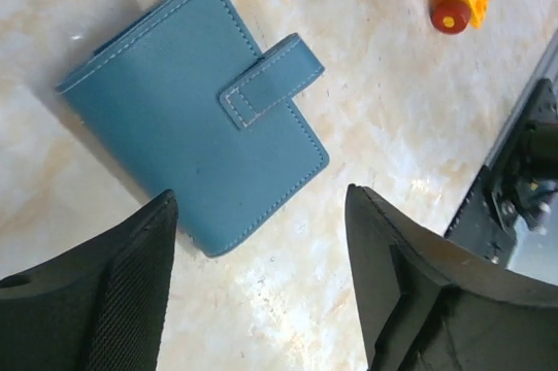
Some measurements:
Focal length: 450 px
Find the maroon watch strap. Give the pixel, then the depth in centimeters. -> no maroon watch strap in view
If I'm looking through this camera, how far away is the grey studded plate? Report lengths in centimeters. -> grey studded plate not found
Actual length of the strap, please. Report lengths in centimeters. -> 4.6 centimetres
